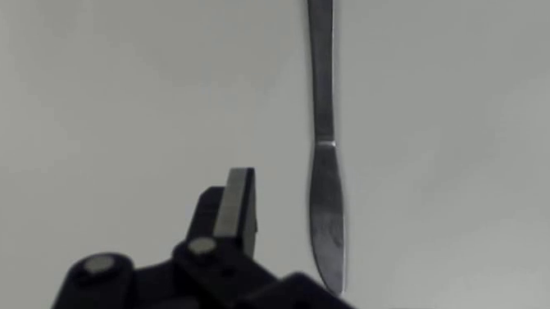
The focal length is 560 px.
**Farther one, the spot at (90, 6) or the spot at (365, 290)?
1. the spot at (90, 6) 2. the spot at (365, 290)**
2

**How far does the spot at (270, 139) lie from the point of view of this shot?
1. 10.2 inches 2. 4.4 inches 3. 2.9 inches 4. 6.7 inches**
1

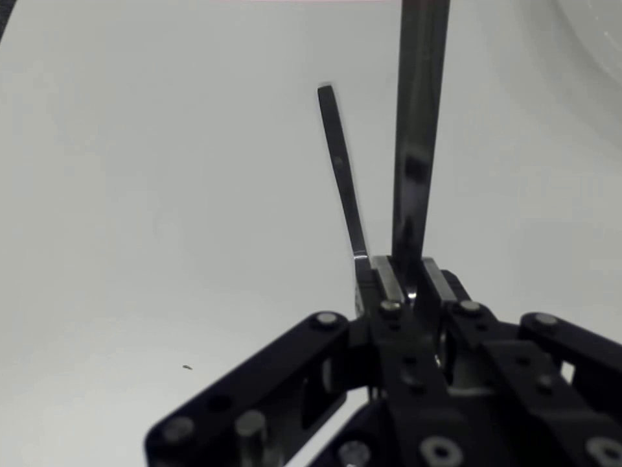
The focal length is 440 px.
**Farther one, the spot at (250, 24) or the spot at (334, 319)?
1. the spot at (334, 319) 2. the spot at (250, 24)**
2

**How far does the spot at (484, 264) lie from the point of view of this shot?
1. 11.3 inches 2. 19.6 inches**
1

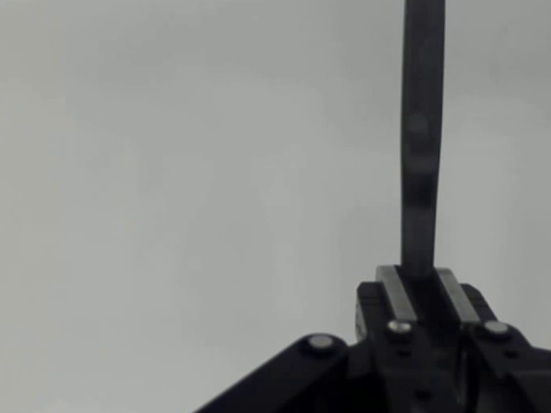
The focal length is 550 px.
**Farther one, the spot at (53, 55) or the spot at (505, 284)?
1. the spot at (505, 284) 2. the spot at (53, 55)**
2

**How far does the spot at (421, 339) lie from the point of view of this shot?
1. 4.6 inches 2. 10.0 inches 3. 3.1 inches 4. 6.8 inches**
1

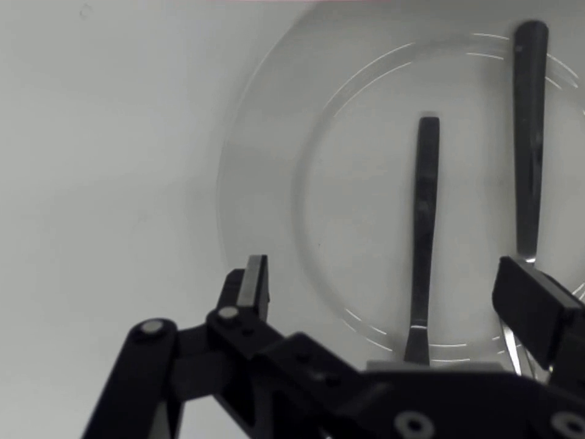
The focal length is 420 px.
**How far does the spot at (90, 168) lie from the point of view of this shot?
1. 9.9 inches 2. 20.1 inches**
1

